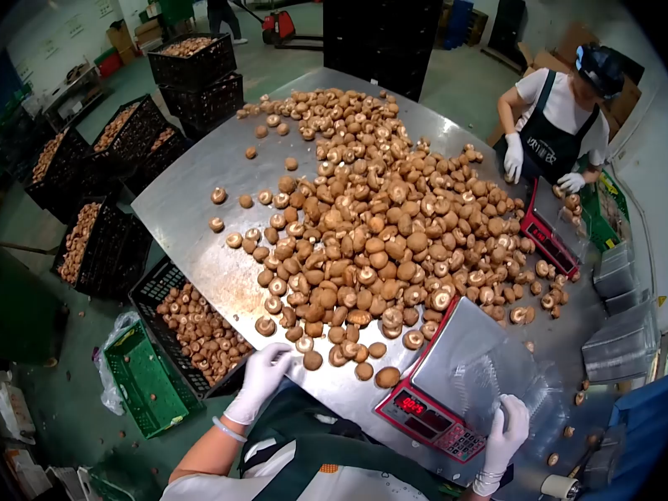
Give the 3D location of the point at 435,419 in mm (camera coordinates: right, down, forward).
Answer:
(222, 354, 429)

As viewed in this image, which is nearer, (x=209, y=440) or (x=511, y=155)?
(x=209, y=440)

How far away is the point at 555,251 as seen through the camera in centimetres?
68.1

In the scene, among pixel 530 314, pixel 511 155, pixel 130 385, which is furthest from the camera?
pixel 130 385

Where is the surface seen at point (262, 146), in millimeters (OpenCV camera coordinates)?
(-244, -365, 819)

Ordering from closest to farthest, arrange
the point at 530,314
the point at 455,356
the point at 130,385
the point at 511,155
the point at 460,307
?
1. the point at 455,356
2. the point at 460,307
3. the point at 530,314
4. the point at 511,155
5. the point at 130,385

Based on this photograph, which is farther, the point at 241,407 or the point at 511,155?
the point at 511,155

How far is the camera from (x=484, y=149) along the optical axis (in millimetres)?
900

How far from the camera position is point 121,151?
111.8 centimetres

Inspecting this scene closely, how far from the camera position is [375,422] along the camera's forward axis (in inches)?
18.94

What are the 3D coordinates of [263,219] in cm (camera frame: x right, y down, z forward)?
(-19.5, -8.7, 69.2)

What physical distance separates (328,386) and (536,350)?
648mm

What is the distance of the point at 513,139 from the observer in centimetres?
77.2

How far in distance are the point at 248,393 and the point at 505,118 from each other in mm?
1268

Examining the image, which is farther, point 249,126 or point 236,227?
point 249,126

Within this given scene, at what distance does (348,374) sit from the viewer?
1.764ft

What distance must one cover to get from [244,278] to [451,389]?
542 millimetres

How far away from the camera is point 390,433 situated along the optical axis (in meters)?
0.470

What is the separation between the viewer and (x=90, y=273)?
925mm

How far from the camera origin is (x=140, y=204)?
27.83 inches

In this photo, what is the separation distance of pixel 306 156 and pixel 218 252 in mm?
409

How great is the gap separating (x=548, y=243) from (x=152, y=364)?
210.9cm

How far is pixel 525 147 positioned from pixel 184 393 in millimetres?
1978
